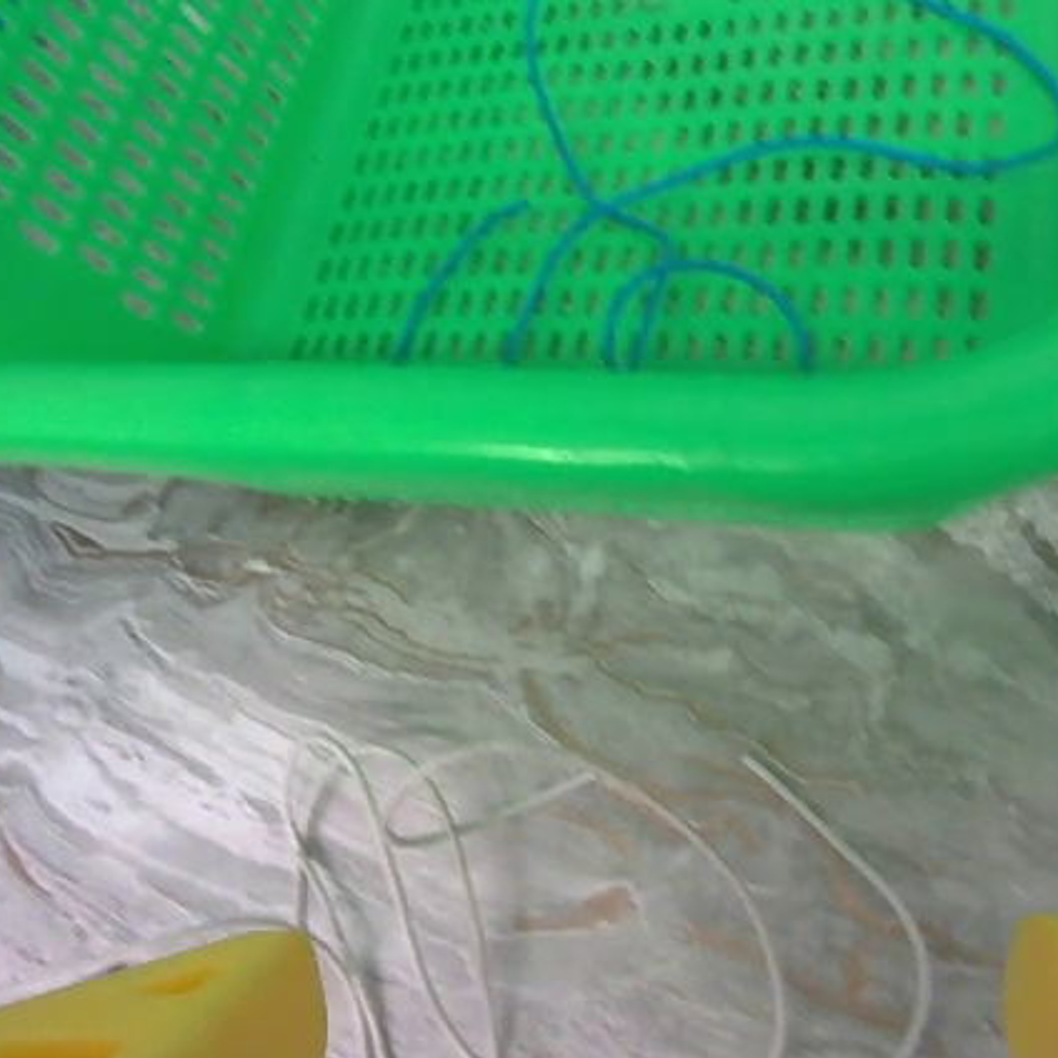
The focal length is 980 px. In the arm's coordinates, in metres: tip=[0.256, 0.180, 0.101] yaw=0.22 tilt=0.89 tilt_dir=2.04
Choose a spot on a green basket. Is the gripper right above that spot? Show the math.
Green basket: at (151, 226)
Going straight down, the gripper lands at: (802, 993)
Offset right in the picture: about -0.135 m
Offset up in the picture: about 0.171 m
Picture right, in the arm's axes = (cos(yaw), sin(yaw)) = (cos(0.22), sin(0.22)) = (0.976, 0.218)
Picture up, in the arm's axes = (-sin(yaw), cos(yaw)) = (-0.218, 0.976)
Move = offset right * picture right + offset up * picture up = -0.135 * (0.976, 0.218) + 0.171 * (-0.218, 0.976) = (-0.169, 0.137) m
Target = tip + move = (0.256, 0.180) + (-0.169, 0.137) = (0.087, 0.317) m
Distance to move = sqrt((-0.169)^2 + 0.137^2) = 0.218 m
Lined up (within 0.02 m)? 0.218 >= 0.02, so no
